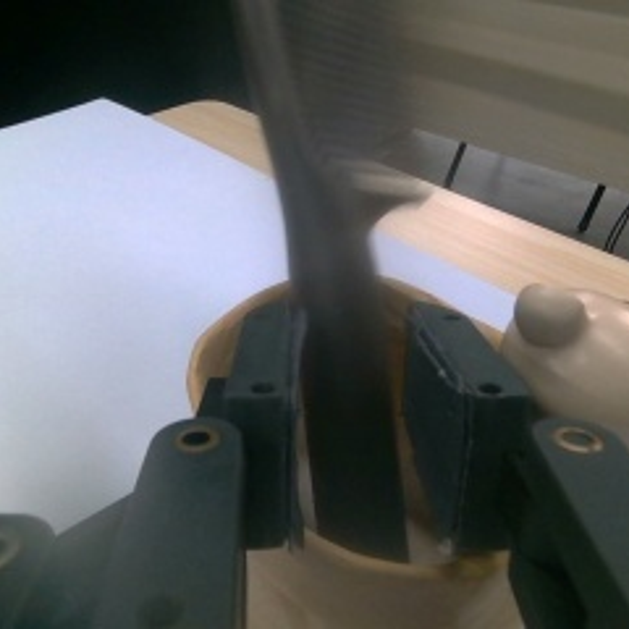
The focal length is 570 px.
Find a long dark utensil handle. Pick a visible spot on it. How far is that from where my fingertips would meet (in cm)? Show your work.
Where the fingertips would meet: pixel (345, 346), depth ≈ 11.2 cm
Long dark utensil handle: pixel (344, 373), depth ≈ 9.4 cm
Ahead = object depth - fingertip depth = 9.4 - 11.2 = -1.8 cm
Right of the fingertips ≈ -0.2 cm
Down from the fingertips ≈ 0.3 cm
Total distance = √(ahead² + right² + down²) = √((-1.8)² + (-0.2)² + 0.3²) = 1.8 cm
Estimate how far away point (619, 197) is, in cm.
161.6
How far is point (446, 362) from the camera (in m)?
0.083
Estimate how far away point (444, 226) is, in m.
0.340
